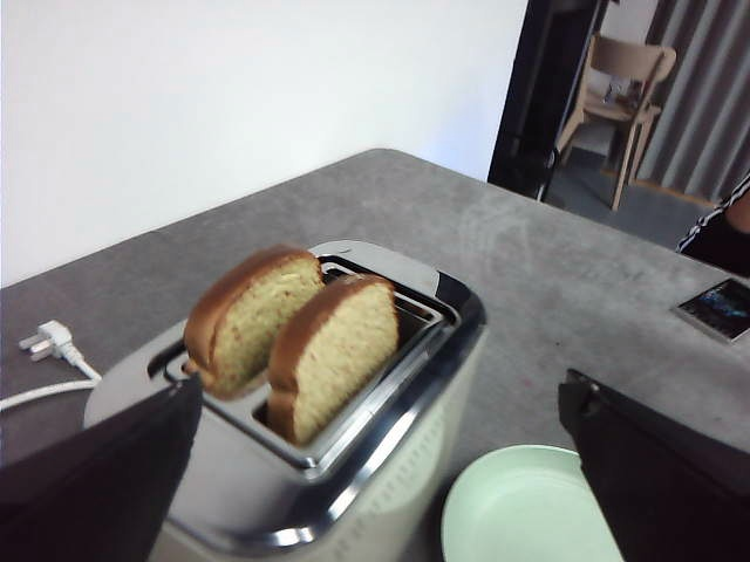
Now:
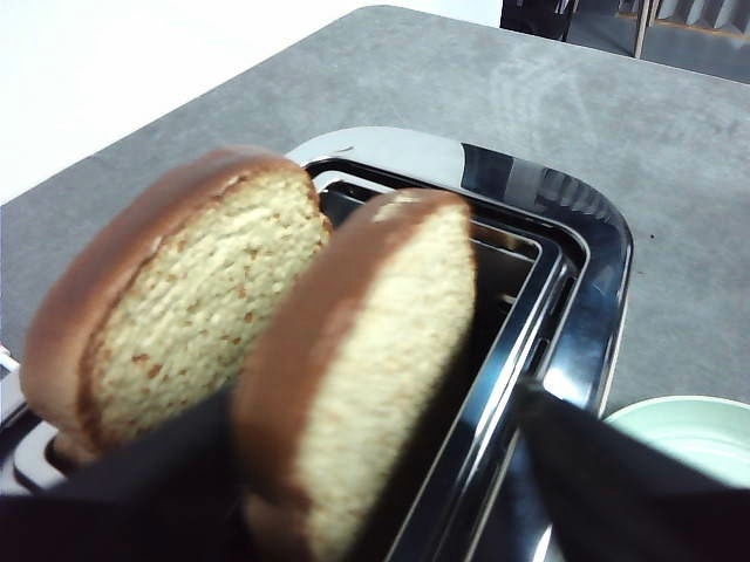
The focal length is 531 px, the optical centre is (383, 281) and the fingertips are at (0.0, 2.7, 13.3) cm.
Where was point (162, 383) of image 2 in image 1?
[239, 345]
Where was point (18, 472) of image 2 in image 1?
[166, 374]
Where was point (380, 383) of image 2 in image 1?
[336, 356]
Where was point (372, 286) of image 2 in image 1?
[338, 307]
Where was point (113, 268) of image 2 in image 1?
[234, 287]
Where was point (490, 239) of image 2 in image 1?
[413, 310]
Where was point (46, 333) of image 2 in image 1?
[202, 309]
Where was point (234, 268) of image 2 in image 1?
[278, 299]
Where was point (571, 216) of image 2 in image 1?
[456, 304]
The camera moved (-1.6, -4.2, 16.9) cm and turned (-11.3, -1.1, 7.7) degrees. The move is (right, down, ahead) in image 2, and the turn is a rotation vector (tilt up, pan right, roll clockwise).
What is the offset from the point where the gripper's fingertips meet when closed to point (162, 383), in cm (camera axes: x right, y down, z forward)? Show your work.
Same point in image 1: (239, 345)
Lens distortion: small
Without the rotation = (239, 345) rotated by (11.3, 1.1, -7.7) degrees = (254, 258)
Disparity in y = 258 - 383 = -125 px
Pixels from centre = 258 - 281 = -23 px
Depth = (focal length * move down - pixels from centre * move ahead) / disparity = (531 * (-4.2) - (-23) * 16.9) / (-125) = (-2230.2 - (-388.7)) / (-125) = -1841.5 / (-125) = 14.7 cm
Right of the camera = (x - centre x) * depth / focal length = (162 - 383) * 14.7 / 531 = -6.1 cm
Down from the camera = (y - centre y) * depth / focal length = (383 - 281) * 14.7 / 531 = 2.8 cm
Offset = (right, down, depth) - fingertips = (-6.1, 2.8, 14.7) - (0.0, 2.7, 13.3) = (-6.1, 0.1, 1.4) cm
Between the fingers? no
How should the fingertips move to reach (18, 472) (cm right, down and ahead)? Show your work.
Same point in image 1: (166, 374)
Lens distortion: small
Without the rotation = (166, 374) rotated by (11.3, 1.1, -7.7) degrees = (189, 295)
Disparity in y = 295 - 472 = -177 px
Pixels from centre = 295 - 281 = 14 px
Depth = (focal length * move down - pixels from centre * move ahead) / disparity = (531 * (-4.2) - 14 * 16.9) / (-177) = (-2230.2 - 236.6) / (-177) = -2466.8 / (-177) = 13.9 cm
Right of the camera = (x - centre x) * depth / focal length = (18 - 383) * 13.9 / 531 = -9.6 cm
Down from the camera = (y - centre y) * depth / focal length = (472 - 281) * 13.9 / 531 = 5.0 cm
Offset = (right, down, depth) - fingertips = (-9.6, 5.0, 13.9) - (0.0, 2.7, 13.3) = (-9.6, 2.3, 0.6) cm
Between the fingers? no
